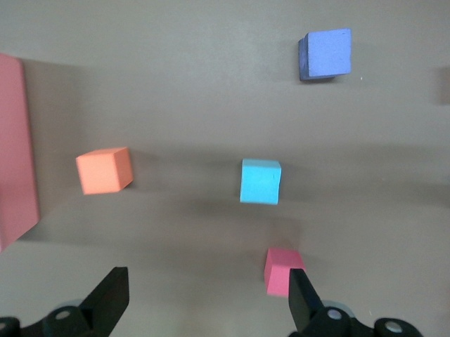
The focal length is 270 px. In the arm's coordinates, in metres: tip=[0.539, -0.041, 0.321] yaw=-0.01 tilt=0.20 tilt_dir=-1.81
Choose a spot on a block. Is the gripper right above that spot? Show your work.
Block: pixel (105, 171)
Where the gripper would land: (229, 154)
Gap right in the image ≈ -0.193 m
Gap up in the image ≈ -0.010 m
Image right, in the arm's axes = (cos(yaw), sin(yaw)) = (cos(-0.01), sin(-0.01)) = (1.000, -0.010)
Image up, in the arm's axes = (-sin(yaw), cos(yaw)) = (0.010, 1.000)
Move = gap right × image right + gap up × image up = -0.193 × (1.000, -0.010) + (-0.010) × (0.010, 1.000) = (-0.193, -0.008) m
Target = tip + move = (0.539, -0.041) + (-0.193, -0.008) = (0.346, -0.049) m
Distance to move = √((-0.193)² + (-0.008)²) = 0.193 m
Lined up (within 0.02 m)? 0.193 ≥ 0.02, so no
